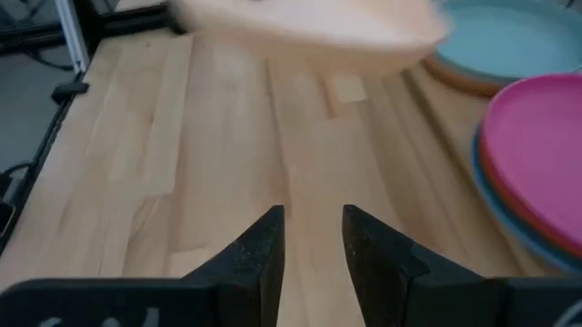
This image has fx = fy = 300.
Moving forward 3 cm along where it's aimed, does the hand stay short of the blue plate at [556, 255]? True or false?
True.

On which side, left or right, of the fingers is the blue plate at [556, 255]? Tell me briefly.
Going by the photo, right.

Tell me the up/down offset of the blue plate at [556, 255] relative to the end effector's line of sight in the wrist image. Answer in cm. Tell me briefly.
6.9 cm down relative to the gripper axis.

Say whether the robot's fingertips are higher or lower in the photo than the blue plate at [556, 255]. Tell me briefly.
In the photo, the robot's fingertips appear higher than the blue plate at [556, 255].

